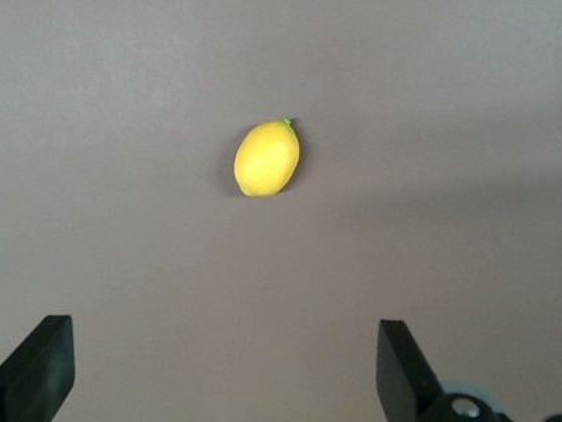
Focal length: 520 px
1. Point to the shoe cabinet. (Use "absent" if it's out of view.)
absent
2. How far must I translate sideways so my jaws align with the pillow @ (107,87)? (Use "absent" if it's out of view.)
absent
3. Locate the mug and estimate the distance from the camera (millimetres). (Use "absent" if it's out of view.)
absent
